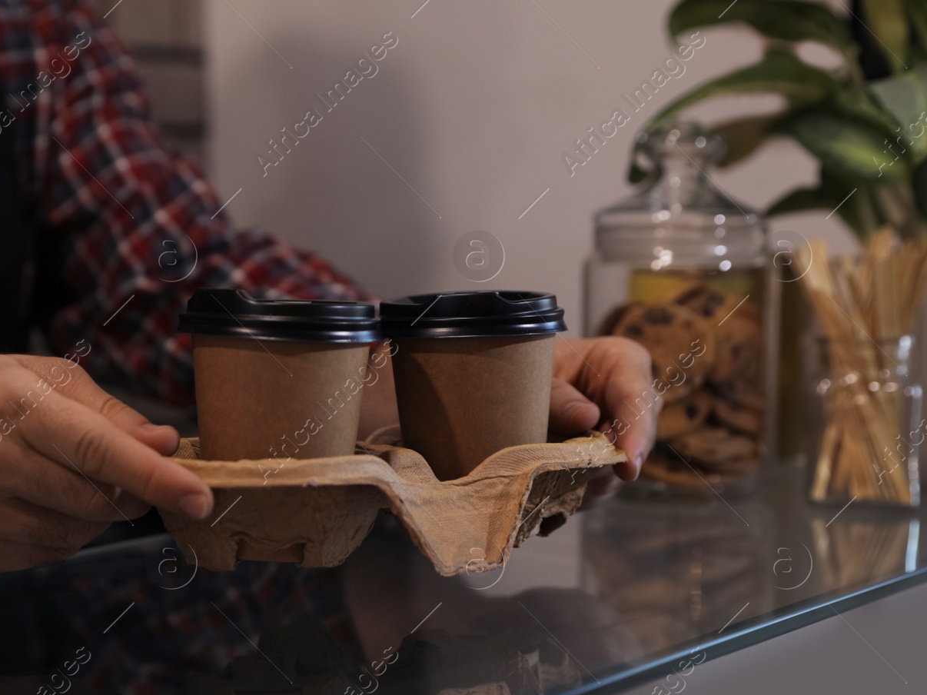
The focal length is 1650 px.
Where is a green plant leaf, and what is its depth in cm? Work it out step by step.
Location: (761, 81)
Opposite edges: (645, 125), (827, 71)
Apparent span = sqrt((827 - 645)^2 + (125 - 71)^2) = 190 px
Actual span: about 13.8 cm
Depth = focal length * actual span / apparent span = 1650 * 13.8 / 190 = 119.8 cm
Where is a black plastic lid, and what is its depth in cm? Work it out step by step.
Location: (280, 317)
Opposite edges: (184, 313), (378, 325)
Apparent span = sqrt((378 - 184)^2 + (325 - 313)^2) = 194 px
Actual span: about 8.7 cm
Depth = focal length * actual span / apparent span = 1650 * 8.7 / 194 = 74.0 cm
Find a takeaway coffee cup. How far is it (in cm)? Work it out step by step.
Location: (277, 373)
Opposite edges: (194, 363), (363, 383)
Apparent span = sqrt((363 - 194)^2 + (383 - 363)^2) = 170 px
Actual span: about 7.7 cm
Depth = focal length * actual span / apparent span = 1650 * 7.7 / 170 = 74.7 cm
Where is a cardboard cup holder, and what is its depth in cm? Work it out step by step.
Location: (396, 486)
Opposite edges: (163, 519), (620, 460)
Apparent span = sqrt((620 - 163)^2 + (519 - 460)^2) = 461 px
Actual span: about 21.4 cm
Depth = focal length * actual span / apparent span = 1650 * 21.4 / 461 = 76.6 cm
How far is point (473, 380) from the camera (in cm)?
79.6
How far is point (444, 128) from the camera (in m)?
1.65
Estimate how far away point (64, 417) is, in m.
0.71
